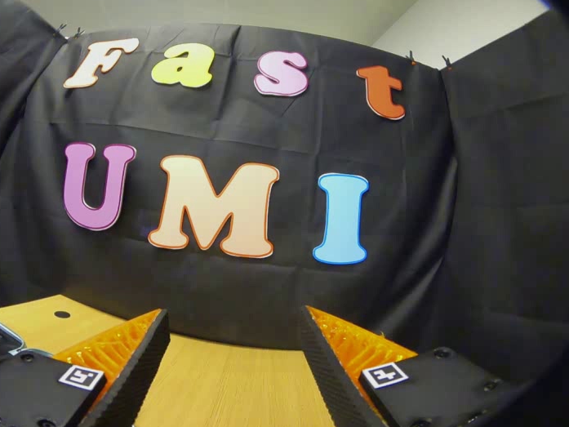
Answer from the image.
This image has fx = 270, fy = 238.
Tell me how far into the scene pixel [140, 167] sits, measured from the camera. 70.1 cm
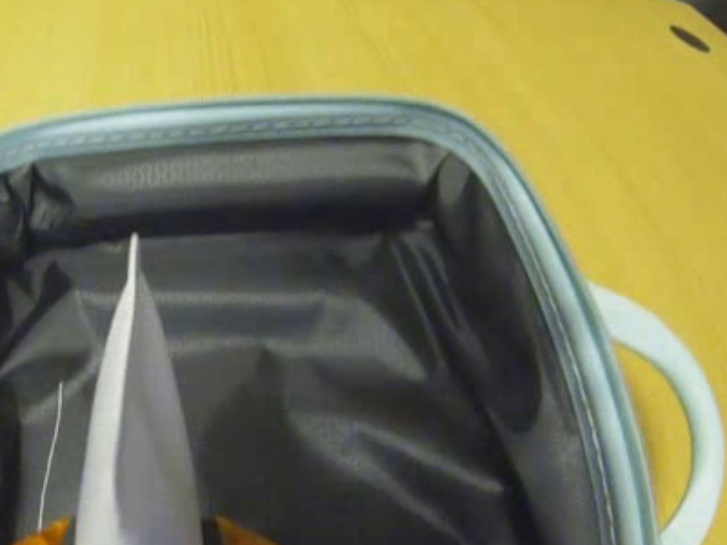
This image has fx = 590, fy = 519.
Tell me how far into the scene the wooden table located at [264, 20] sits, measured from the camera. 42.4 cm
